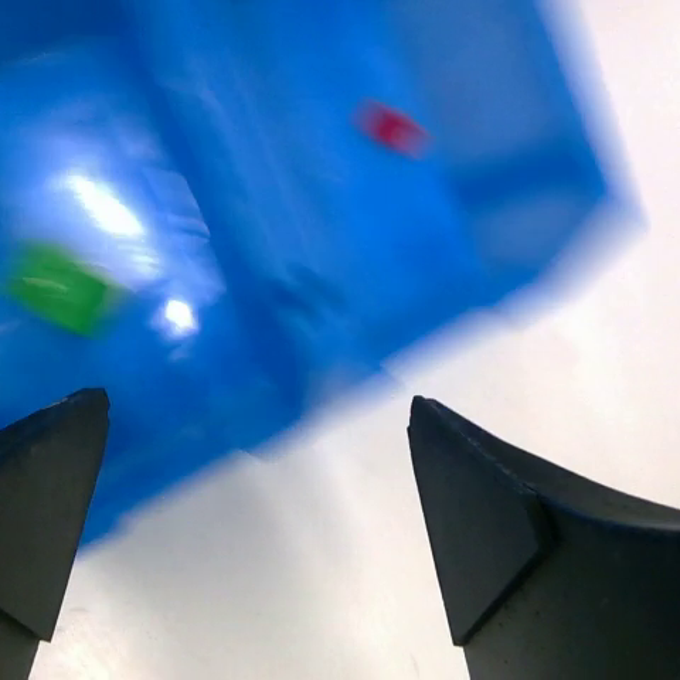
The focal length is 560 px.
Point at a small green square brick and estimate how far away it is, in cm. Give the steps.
Pixel: (71, 296)
Opposite edges: (19, 261), (101, 316)
Apparent span = √((101 - 19)² + (316 - 261)²) = 99 px
Physical span ≈ 4.9 cm
Depth = focal length · physical span / apparent span = 560 · 4.9 / 99 = 27.7 cm
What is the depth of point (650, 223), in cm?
38.9
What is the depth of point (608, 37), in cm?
36.9
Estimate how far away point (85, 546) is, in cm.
25.3
